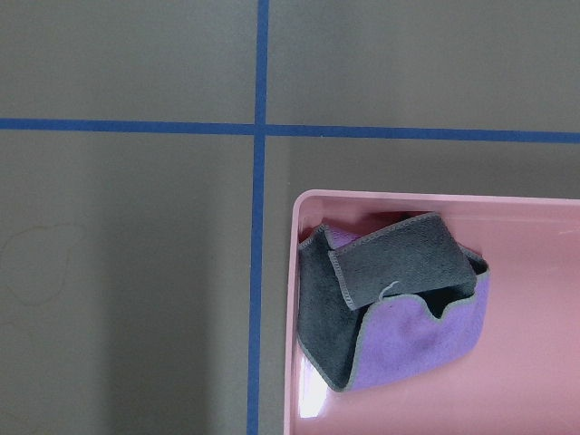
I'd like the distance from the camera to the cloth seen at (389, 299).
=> Roughly 340 mm.
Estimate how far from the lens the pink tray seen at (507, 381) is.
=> The camera is 383 mm from the pink tray seen at (507, 381).
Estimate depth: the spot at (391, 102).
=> 391 mm from the camera.
